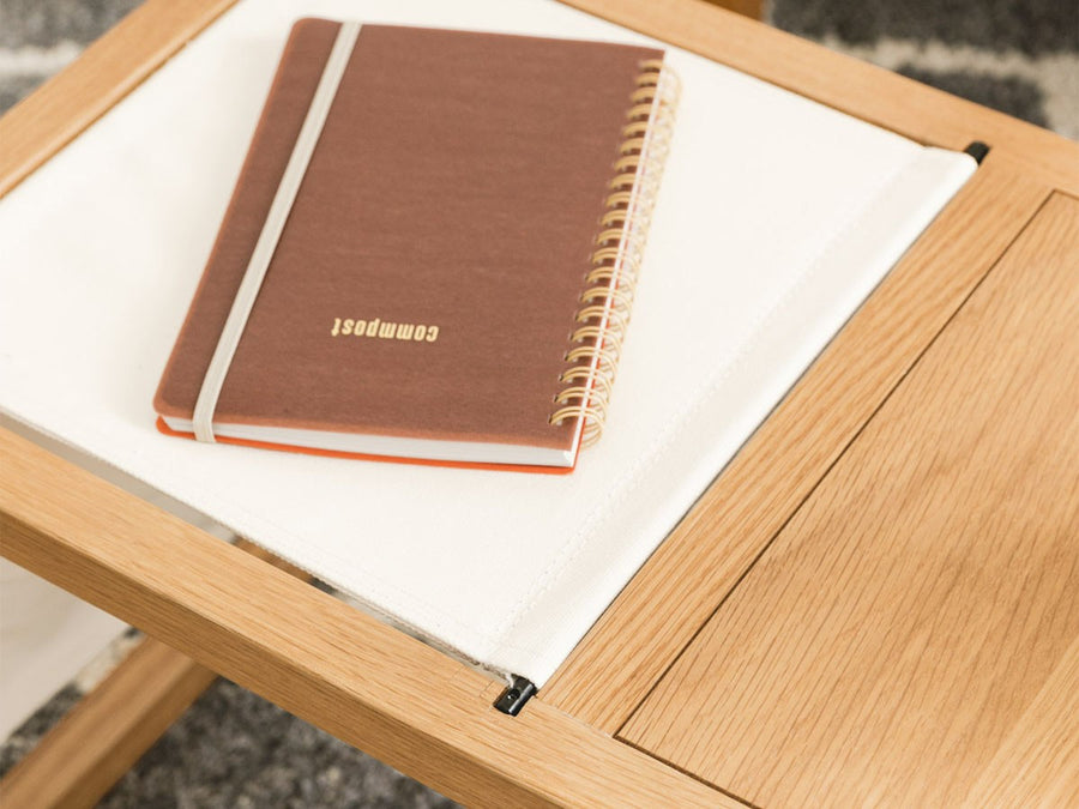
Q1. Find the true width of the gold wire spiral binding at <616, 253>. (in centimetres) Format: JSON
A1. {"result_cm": 1.7}

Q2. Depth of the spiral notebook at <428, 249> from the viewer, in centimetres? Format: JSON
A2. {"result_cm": 77.1}

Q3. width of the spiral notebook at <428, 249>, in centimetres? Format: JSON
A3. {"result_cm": 18.4}

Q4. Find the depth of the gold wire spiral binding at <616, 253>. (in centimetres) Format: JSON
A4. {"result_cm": 76.7}

